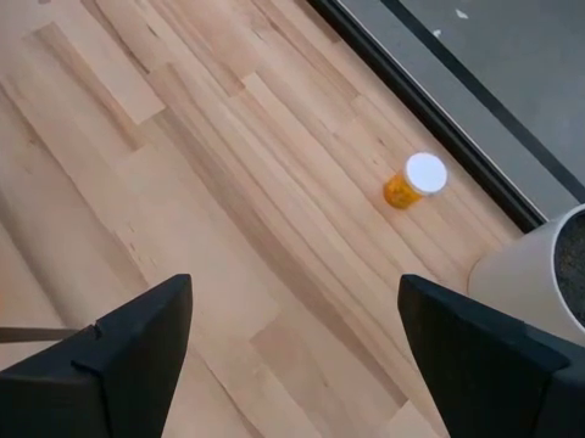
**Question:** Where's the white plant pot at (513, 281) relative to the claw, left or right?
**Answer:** right

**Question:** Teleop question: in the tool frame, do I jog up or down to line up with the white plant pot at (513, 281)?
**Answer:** down

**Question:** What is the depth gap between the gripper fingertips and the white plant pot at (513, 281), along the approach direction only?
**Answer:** roughly 22.7 cm

